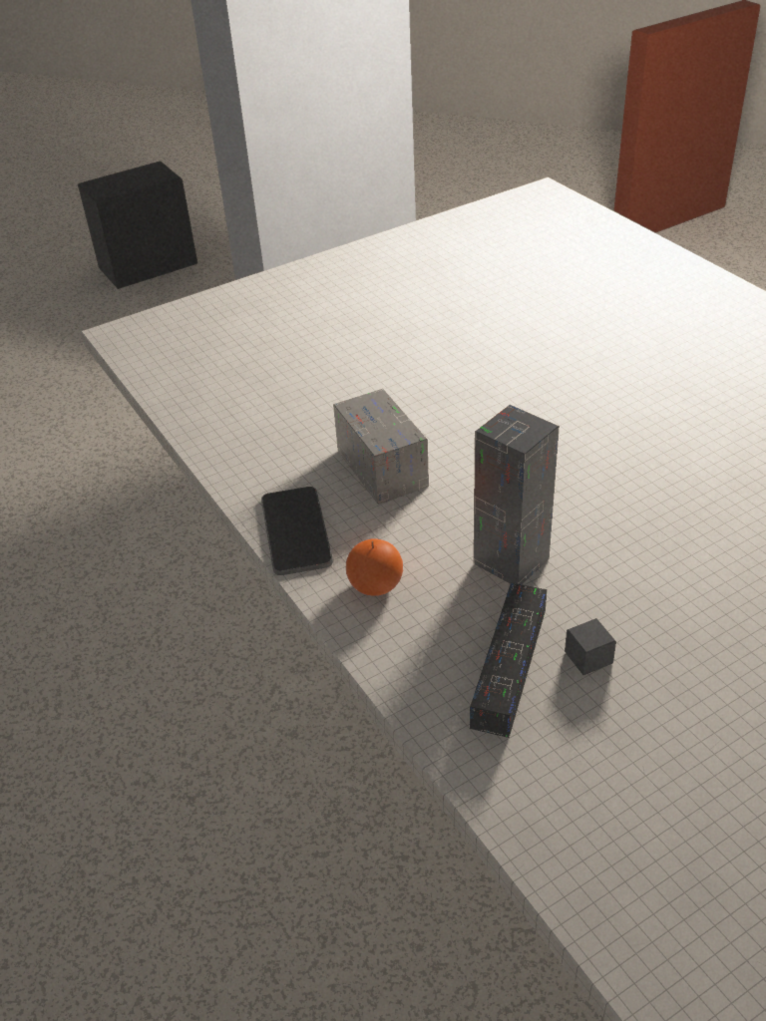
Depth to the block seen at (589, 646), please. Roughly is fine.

around 112cm

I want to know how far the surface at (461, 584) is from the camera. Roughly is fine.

around 125cm

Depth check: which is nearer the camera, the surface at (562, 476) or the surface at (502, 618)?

the surface at (502, 618)

